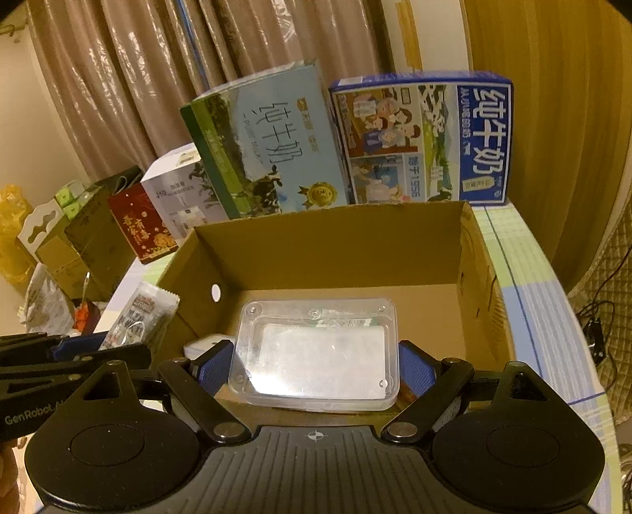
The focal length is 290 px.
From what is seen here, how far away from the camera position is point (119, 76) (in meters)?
0.966

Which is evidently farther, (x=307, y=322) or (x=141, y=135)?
(x=141, y=135)

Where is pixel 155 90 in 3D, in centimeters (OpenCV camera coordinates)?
(-77.2, -87.7, 106.0)

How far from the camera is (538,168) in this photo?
18.40 inches

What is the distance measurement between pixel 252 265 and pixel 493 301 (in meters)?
0.296

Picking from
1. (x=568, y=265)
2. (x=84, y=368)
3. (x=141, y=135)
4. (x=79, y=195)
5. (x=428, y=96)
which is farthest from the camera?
(x=141, y=135)

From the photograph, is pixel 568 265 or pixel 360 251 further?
pixel 568 265

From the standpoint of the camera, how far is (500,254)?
368mm

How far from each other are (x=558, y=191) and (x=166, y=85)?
1.574 meters

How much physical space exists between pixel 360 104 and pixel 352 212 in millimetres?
192

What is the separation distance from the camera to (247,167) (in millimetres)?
412

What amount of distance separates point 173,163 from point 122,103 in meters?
1.170

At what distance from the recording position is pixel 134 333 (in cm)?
16.5

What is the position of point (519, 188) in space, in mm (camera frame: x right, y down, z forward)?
(439, -183, 512)

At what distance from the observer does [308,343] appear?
0.431 feet

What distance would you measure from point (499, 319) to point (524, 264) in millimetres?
242

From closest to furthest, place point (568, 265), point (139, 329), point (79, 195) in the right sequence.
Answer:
point (139, 329) → point (568, 265) → point (79, 195)

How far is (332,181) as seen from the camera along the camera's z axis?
42.9 cm

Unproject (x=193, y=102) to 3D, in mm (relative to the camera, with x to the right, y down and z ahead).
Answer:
(-170, -236, 334)

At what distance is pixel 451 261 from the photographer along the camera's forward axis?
326 mm

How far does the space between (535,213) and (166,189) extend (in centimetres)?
77.9

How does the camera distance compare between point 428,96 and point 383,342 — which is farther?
point 428,96

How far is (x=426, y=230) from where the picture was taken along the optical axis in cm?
30.2
